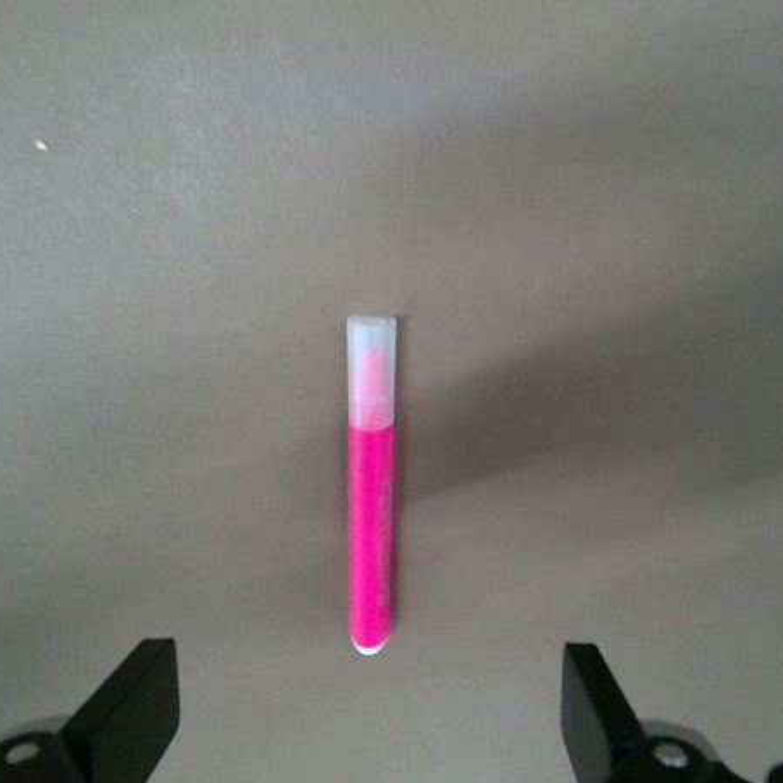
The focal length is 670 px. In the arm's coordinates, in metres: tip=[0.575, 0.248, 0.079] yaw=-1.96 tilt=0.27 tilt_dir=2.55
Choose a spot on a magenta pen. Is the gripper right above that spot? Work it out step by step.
Magenta pen: at (368, 501)
Where the gripper would land: (403, 489)
Error right in the picture ≈ -0.012 m
Error up in the picture ≈ 0.000 m
Picture right, in the arm's axes = (cos(yaw), sin(yaw)) = (cos(-1.96), sin(-1.96)) = (-0.379, -0.925)
Picture up, in the arm's axes = (-sin(yaw), cos(yaw)) = (0.925, -0.379)
Move = error right * picture right + error up * picture up = -0.012 * (-0.379, -0.925) + 0.000 * (0.925, -0.379) = (0.005, 0.011) m
Target = tip + move = (0.575, 0.248) + (0.005, 0.011) = (0.580, 0.259) m
Length of the move = sqrt(0.005^2 + 0.011^2) = 0.012 m
Lined up (within 0.02 m)? 0.012 < 0.02, so yes
